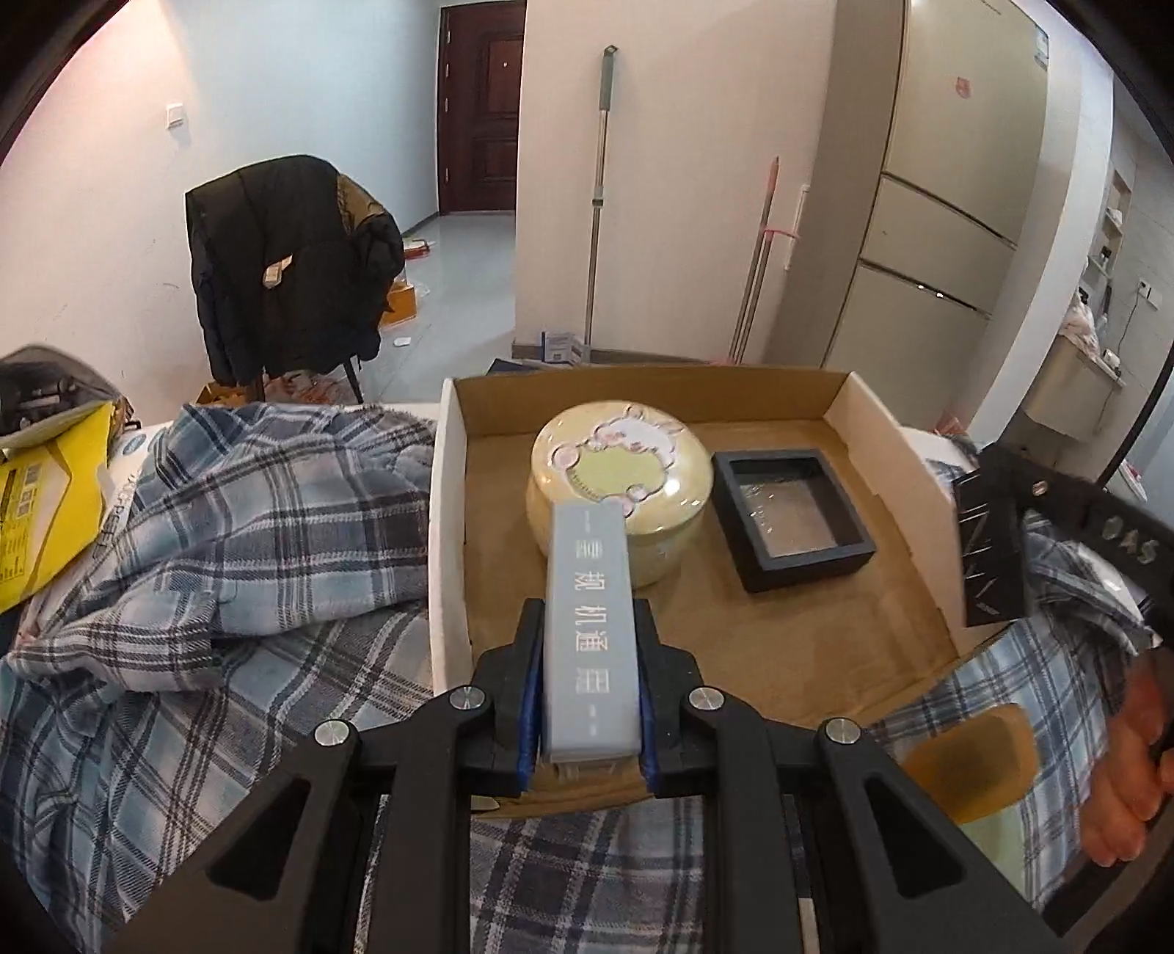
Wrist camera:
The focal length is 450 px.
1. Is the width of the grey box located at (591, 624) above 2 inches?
no
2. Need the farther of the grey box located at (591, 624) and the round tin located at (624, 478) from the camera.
round tin
